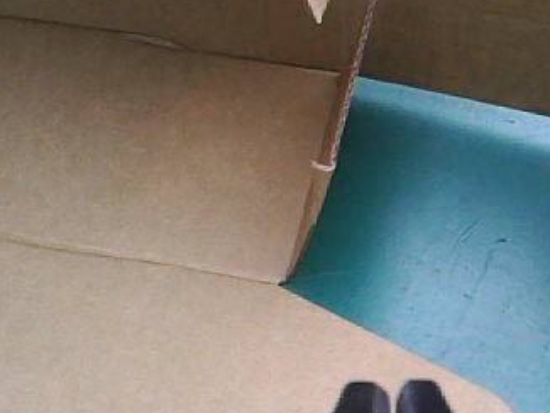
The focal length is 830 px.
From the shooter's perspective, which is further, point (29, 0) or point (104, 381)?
point (29, 0)

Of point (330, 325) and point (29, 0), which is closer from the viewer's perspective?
point (330, 325)

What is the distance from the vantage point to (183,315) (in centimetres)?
30.8

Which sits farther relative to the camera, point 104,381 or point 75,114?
point 75,114

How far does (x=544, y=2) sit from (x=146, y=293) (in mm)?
175

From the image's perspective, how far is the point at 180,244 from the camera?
0.323m

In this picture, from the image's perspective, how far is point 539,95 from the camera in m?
0.314

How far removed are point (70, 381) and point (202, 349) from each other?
1.80 inches

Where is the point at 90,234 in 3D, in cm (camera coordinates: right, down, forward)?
(-6.9, 1.1, 33.0)

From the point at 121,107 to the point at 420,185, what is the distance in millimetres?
129

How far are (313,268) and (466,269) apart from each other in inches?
2.25

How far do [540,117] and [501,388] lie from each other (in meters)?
0.118

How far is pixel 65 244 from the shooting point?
0.329m

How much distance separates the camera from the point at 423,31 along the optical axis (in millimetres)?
308

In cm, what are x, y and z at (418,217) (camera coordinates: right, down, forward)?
(5.5, 0.4, 31.8)

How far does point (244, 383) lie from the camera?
293 millimetres

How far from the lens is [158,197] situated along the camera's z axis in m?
0.334

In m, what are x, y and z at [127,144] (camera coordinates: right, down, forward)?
(-0.059, -0.025, 0.348)

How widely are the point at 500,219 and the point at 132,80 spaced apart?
164 millimetres

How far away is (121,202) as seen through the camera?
33.5cm

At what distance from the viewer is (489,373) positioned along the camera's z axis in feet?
0.935
